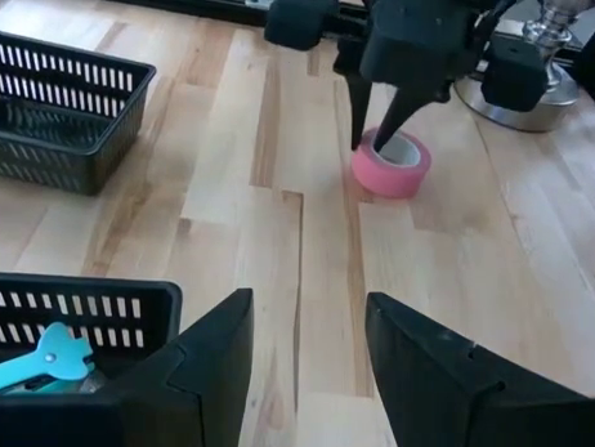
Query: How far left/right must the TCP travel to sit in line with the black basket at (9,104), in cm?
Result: For the black basket at (9,104): 23.0 centimetres to the left.
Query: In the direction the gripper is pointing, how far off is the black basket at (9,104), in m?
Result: Around 0.262 metres forward.
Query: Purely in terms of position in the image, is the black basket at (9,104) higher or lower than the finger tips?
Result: In the image, the black basket at (9,104) appears higher than the finger tips.
